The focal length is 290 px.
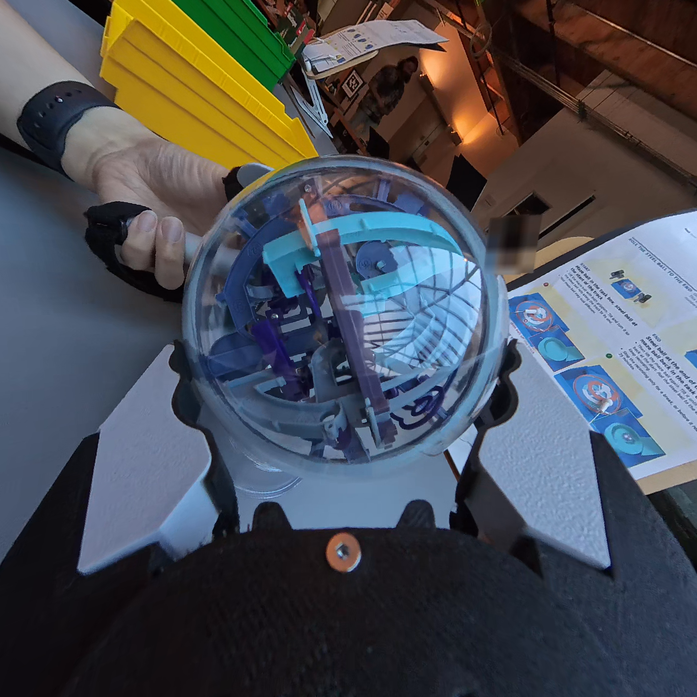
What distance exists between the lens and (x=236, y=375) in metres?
0.12

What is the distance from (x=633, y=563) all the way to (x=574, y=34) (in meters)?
6.09

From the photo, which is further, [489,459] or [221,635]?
[489,459]

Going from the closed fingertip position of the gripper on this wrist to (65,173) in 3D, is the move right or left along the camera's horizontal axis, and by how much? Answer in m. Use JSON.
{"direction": "left", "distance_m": 0.196}

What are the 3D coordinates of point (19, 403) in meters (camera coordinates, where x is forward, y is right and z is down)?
(0.157, -0.176, 0.030)

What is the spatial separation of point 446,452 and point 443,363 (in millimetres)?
401

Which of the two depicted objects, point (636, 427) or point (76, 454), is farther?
point (636, 427)

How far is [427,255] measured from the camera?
11.6cm

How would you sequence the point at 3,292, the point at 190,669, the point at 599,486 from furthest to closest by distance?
the point at 3,292 → the point at 599,486 → the point at 190,669

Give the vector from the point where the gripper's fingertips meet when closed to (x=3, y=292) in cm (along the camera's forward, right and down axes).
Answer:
(2.6, -21.0, -2.1)

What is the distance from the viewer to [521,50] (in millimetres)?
4664

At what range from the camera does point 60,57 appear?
0.19m

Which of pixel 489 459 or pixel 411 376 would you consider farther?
pixel 411 376

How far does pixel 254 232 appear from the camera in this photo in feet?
0.40

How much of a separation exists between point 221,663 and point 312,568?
0.61 inches

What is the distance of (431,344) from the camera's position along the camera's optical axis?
115 millimetres

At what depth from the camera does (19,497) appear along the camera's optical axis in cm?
13.9

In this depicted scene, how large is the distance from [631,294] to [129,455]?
559mm

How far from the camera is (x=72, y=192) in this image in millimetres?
251

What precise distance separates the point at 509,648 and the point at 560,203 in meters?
5.44

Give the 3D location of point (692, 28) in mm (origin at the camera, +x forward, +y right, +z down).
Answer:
(2744, 3228, -3007)

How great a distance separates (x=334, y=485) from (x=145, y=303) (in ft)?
0.75

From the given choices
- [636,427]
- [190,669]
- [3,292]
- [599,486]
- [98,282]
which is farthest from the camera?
[636,427]

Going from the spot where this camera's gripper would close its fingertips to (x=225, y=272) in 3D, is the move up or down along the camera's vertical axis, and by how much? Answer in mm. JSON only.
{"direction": "up", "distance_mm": 18}

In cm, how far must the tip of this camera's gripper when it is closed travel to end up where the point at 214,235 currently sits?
7.1

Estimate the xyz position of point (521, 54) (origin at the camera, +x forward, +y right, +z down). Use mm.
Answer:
(4719, 2797, -4736)

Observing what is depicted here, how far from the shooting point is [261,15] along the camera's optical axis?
679 millimetres
